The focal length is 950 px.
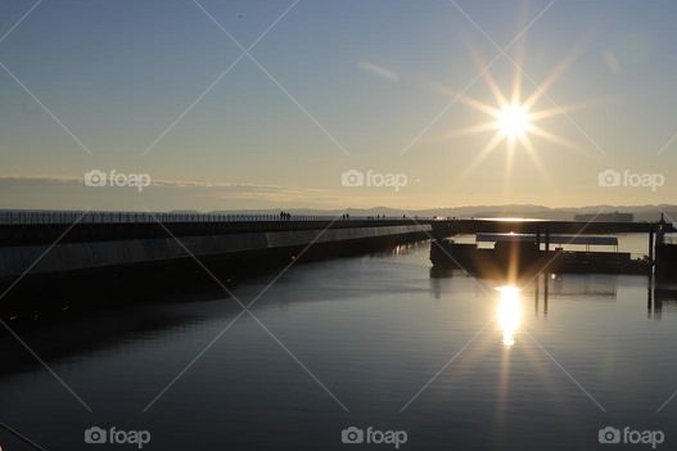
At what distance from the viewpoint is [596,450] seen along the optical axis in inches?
979

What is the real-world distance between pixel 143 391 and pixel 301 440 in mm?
8267

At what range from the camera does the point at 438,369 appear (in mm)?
37857

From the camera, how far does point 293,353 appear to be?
134 ft

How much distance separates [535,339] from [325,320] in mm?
12050

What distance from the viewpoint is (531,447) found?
24.8 metres

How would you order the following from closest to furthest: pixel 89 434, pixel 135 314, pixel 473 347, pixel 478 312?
pixel 89 434
pixel 473 347
pixel 135 314
pixel 478 312

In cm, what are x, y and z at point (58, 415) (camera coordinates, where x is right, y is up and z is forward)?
(-809, -550, 2765)

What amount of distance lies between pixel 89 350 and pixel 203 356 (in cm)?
479

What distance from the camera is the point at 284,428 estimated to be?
87.5 feet

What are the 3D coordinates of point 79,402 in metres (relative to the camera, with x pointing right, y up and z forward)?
(-7.98, -5.46, 29.41)

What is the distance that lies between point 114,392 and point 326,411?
7215 millimetres

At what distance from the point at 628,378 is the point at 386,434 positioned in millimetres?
15056

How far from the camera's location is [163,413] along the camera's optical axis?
28.3 m

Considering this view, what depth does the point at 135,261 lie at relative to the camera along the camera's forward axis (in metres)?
70.1

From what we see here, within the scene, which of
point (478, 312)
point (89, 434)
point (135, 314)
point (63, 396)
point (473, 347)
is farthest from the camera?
point (478, 312)

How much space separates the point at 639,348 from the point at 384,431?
24.0m

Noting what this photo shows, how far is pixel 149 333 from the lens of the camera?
45654 mm

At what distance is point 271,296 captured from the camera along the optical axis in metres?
68.7

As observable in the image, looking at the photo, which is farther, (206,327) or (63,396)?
(206,327)

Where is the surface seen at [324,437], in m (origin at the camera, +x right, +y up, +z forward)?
(-0.38, -5.71, 25.70)

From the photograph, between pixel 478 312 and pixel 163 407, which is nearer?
pixel 163 407

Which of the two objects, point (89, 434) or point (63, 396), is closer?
point (89, 434)
